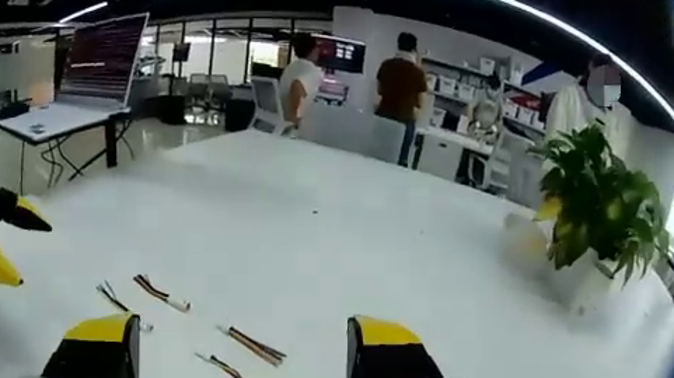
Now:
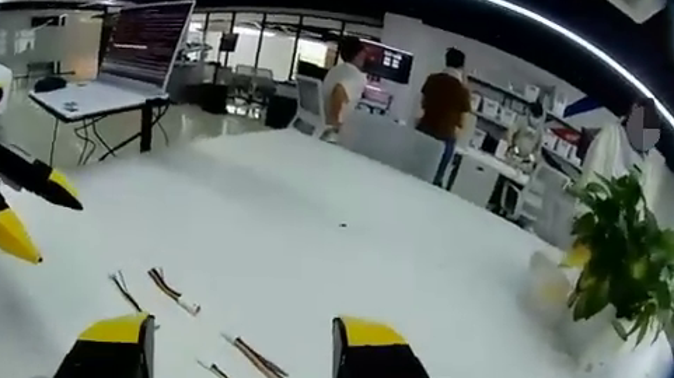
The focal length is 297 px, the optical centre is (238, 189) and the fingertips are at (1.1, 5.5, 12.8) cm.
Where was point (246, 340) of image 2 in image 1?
[239, 329]
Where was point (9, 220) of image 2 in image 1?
out of view
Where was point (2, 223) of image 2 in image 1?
out of view
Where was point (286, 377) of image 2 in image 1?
[284, 357]
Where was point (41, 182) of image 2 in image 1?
[10, 209]
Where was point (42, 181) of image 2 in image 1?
[11, 208]
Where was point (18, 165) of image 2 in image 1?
out of view
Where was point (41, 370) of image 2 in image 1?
[29, 371]
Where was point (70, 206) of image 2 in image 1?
[40, 229]
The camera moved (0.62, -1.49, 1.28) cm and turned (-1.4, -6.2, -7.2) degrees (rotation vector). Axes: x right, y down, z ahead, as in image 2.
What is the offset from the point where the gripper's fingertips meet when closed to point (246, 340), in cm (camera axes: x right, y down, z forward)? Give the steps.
Same point in image 1: (239, 329)
Lens distortion: too large to triangulate
Depth ≈ 29.0 cm
Right of the camera ≈ 0.9 cm
Down from the camera ≈ 16.3 cm
Offset = (right, down, depth) − fingertips = (0.9, 16.3, 29.0) − (1.1, 5.5, 12.8) = (-0.2, 10.8, 16.2) cm
Would closing now pinch that exact spot? no
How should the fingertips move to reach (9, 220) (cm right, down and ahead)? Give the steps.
Same point in image 1: out of view, so can't triangulate
Depth ≈ 18.1 cm
Right of the camera ≈ -18.0 cm
Down from the camera ≈ 2.4 cm
Offset = (right, down, depth) − fingertips = (-18.0, 2.4, 18.1) − (1.1, 5.5, 12.8) = (-19.1, -3.1, 5.3) cm
Would closing now pinch that exact spot? no
